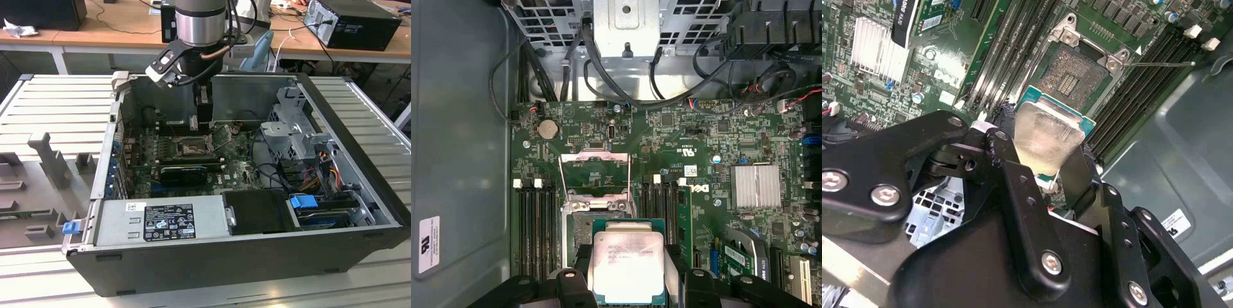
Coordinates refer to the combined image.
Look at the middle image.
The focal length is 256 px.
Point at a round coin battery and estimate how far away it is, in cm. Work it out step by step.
Pixel: (546, 130)
Opposite edges: (541, 122), (556, 137)
Size in the image = √((556 − 541)² + (137 − 122)²) = 21 px
True size ≈ 2.2 cm
Distance = focal length × true size ÷ size in the image = 256 × 2.2 ÷ 21 = 26.8 cm
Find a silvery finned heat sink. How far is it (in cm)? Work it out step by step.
Pixel: (756, 185)
Opposite edges: (731, 187), (779, 184)
Size in the image = √((779 − 731)² + (187 − 184)²) = 48 px
True size ≈ 4.6 cm
Distance = focal length × true size ÷ size in the image = 256 × 4.6 ÷ 48 = 24.5 cm
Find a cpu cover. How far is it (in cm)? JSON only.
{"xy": [594, 156], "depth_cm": 26.2}
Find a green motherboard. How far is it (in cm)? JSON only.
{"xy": [713, 147], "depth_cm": 26.2}
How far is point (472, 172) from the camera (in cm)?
19.6
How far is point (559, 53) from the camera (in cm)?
28.5
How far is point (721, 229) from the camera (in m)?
0.257
